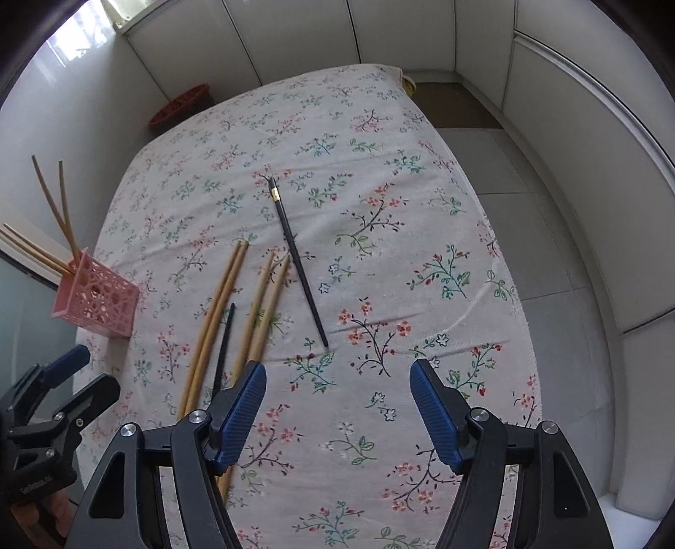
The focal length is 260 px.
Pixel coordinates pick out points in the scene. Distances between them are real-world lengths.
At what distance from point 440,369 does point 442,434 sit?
101 millimetres

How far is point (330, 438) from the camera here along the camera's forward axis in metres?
0.167

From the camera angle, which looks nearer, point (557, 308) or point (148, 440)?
point (148, 440)

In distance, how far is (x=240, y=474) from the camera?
167mm

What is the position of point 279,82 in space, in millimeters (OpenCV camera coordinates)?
(-119, -430, 379)

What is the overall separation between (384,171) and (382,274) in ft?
0.388

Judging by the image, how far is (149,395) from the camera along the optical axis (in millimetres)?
209

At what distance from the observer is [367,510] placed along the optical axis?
0.463ft

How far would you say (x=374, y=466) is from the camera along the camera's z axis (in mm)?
154

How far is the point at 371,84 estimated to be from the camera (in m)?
0.315

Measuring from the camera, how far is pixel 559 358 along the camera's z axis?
1.336ft

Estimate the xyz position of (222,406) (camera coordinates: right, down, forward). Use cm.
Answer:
(-4.1, 3.9, 8.0)

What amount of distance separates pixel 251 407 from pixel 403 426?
0.112 metres

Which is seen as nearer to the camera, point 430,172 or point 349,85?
point 430,172

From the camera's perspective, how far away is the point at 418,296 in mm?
192

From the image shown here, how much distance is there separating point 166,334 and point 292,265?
158 mm

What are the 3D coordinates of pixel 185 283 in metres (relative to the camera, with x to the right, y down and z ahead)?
(-0.167, -0.015, 0.248)

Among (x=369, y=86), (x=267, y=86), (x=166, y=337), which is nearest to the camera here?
(x=166, y=337)

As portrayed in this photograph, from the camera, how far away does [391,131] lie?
265 mm

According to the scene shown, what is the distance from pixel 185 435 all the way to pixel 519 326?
218 millimetres

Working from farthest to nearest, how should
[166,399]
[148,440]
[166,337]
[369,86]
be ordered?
[369,86], [166,337], [166,399], [148,440]

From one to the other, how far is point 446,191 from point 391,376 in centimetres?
17.5

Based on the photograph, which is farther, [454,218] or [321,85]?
[321,85]
